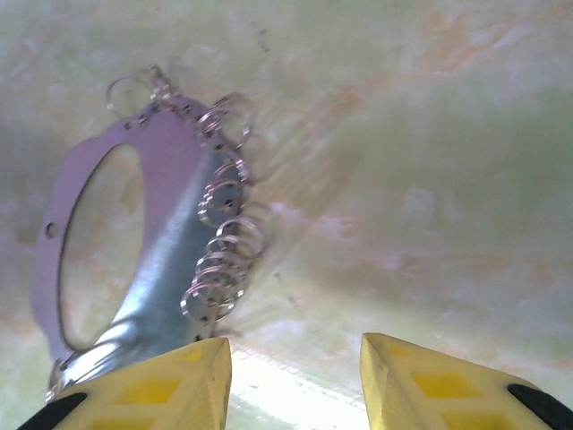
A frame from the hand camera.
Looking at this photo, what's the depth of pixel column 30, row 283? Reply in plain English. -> 199 mm from the camera.
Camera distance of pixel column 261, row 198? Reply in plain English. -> Close to 166 mm.
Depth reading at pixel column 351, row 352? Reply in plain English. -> Around 152 mm.
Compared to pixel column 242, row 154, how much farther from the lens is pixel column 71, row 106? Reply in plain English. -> Pixel column 71, row 106 sits 28 mm further back.
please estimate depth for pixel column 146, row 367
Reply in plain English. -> 74 mm, roughly.
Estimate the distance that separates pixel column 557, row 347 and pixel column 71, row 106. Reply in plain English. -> ~263 mm
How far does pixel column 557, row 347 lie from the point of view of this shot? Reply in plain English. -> Maybe 133 mm.
